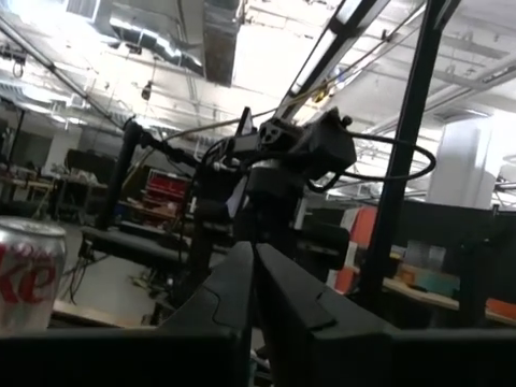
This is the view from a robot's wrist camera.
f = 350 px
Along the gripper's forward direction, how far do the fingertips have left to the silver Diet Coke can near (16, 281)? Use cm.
11.9 cm.
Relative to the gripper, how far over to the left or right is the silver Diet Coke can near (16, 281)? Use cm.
Looks like 16.1 cm left.
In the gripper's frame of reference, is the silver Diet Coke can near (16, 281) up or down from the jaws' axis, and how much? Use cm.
Move the gripper 8.9 cm down.
